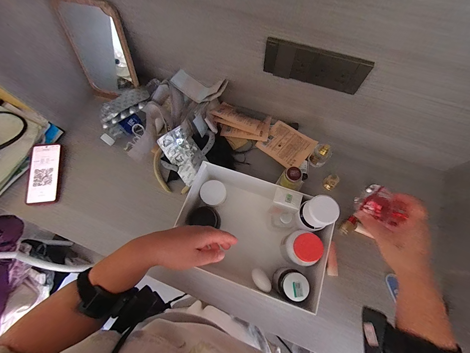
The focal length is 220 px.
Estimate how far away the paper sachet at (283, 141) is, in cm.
56.7
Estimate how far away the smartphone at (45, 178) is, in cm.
56.7
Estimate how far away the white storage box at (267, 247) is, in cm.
45.0
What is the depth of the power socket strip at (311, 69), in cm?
42.0
